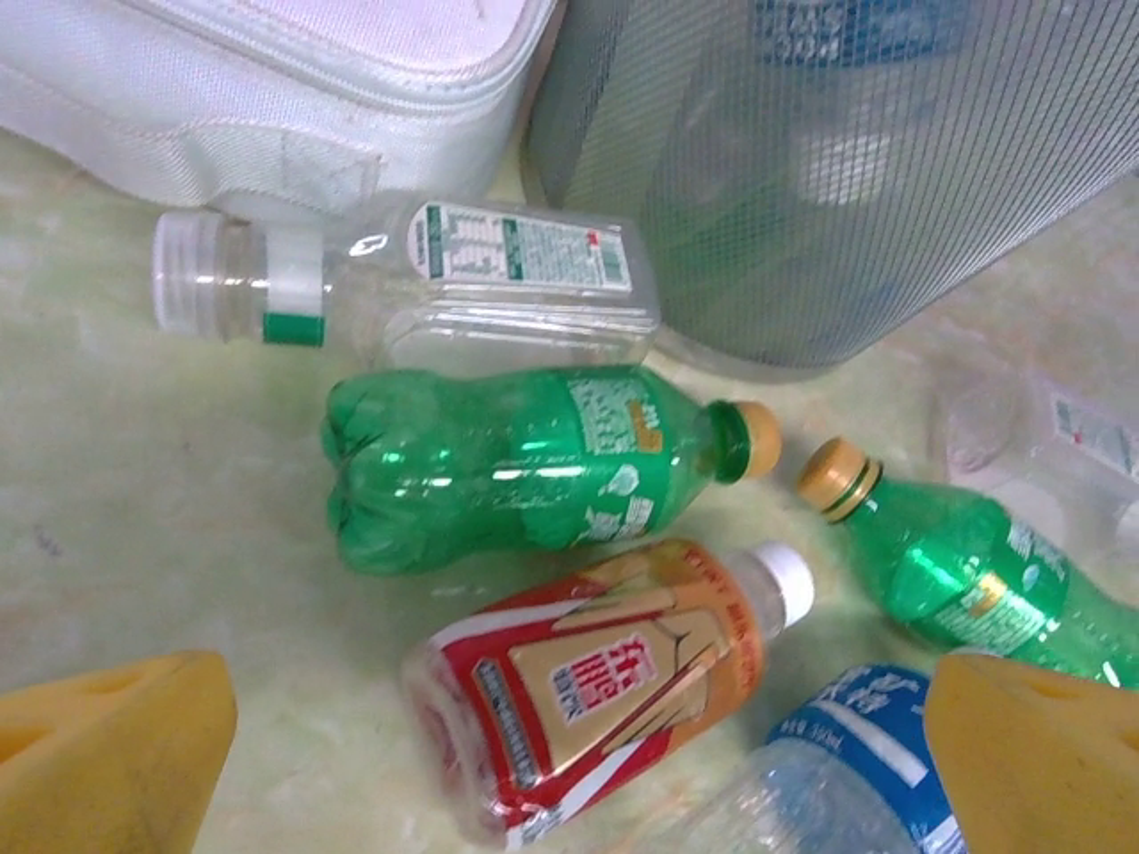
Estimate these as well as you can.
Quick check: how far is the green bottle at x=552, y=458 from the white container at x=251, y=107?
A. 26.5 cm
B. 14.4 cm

B

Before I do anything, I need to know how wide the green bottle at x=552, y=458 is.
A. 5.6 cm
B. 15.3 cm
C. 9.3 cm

A

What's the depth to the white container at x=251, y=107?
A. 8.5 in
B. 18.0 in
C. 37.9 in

A

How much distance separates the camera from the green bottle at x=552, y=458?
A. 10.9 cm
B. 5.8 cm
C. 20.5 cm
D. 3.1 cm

C

